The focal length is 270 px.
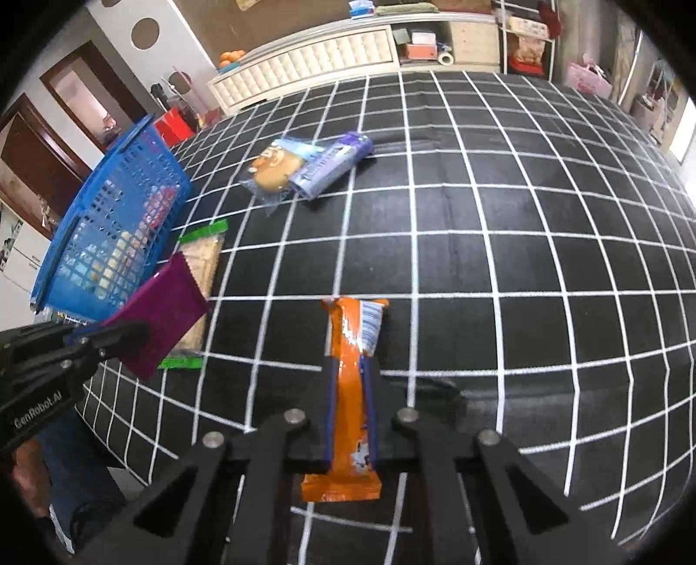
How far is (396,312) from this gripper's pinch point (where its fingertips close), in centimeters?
4.7

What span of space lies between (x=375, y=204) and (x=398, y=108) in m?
0.163

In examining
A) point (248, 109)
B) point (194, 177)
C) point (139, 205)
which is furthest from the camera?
point (248, 109)

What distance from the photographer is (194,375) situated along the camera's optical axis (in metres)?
0.176

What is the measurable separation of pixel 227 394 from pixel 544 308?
21.5 cm

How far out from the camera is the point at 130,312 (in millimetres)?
113

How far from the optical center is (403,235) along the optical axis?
178 millimetres

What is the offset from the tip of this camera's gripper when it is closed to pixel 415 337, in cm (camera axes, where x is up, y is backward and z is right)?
(1.2, -1.9, 3.6)

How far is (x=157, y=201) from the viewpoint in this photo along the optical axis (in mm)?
239

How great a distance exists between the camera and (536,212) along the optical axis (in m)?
0.157

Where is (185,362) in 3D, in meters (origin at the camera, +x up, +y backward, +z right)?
(-0.054, -0.182, -0.133)

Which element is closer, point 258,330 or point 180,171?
point 258,330

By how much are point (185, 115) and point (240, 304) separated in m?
2.148

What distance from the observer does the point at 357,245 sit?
0.604 ft

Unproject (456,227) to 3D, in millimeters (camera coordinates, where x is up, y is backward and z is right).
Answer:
(47, -170, 73)

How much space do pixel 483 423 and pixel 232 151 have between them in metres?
0.406

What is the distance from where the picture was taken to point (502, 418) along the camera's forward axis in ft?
0.377

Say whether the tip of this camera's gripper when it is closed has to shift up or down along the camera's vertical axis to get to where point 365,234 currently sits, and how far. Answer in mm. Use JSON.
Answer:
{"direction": "up", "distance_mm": 80}

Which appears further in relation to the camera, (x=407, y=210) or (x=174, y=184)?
(x=174, y=184)

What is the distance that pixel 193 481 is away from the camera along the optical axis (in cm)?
5.0

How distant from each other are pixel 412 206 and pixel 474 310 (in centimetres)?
9.0

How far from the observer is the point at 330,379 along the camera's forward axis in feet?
0.315

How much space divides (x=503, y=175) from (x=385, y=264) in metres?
0.129

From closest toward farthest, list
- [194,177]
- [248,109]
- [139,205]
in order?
1. [139,205]
2. [194,177]
3. [248,109]

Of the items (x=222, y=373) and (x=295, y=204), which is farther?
(x=295, y=204)

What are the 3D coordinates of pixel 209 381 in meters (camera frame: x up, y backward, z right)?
(-0.064, -0.171, -0.105)

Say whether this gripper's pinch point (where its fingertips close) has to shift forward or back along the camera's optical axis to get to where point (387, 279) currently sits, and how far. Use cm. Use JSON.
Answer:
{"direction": "forward", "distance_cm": 3.8}
